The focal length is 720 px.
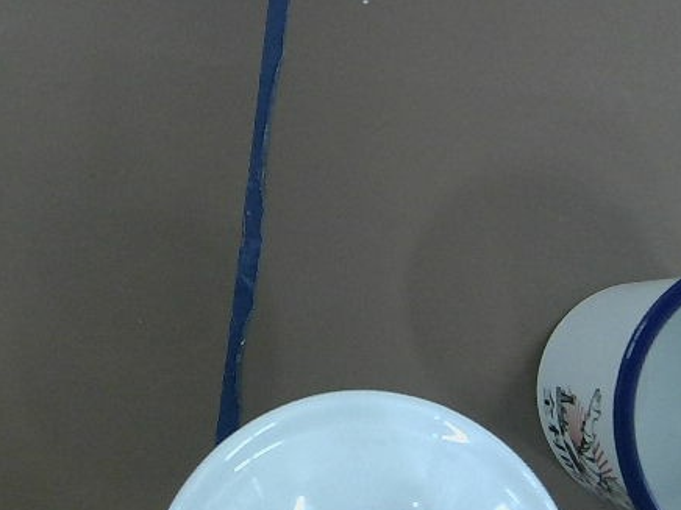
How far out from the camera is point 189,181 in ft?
1.08

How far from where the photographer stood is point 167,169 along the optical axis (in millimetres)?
329

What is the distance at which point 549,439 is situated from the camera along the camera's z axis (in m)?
0.32

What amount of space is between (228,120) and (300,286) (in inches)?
3.27

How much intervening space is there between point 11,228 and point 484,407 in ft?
0.75

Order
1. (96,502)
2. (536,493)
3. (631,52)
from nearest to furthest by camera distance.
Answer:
(536,493), (96,502), (631,52)

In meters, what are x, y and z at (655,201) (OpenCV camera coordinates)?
(0.146, -0.025, 0.340)

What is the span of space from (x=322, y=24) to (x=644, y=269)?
187 millimetres

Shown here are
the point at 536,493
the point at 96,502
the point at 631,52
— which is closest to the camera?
the point at 536,493

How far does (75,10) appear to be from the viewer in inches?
13.11

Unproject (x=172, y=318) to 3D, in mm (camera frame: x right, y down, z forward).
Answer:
(-75, 29, 323)

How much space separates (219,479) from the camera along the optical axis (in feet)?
0.61

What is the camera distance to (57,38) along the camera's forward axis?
1.087 feet

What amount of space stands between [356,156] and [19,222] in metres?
0.16

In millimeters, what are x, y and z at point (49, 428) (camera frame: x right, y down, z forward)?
(-128, 76, 316)

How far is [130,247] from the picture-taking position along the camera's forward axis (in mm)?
325

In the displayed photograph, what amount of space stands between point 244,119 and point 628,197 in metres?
0.18

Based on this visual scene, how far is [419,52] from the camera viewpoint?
0.34m

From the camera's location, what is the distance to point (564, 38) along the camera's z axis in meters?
0.34

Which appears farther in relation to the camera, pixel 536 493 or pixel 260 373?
pixel 260 373

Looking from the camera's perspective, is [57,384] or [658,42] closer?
[57,384]

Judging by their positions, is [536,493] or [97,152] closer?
[536,493]

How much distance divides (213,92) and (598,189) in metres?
0.18
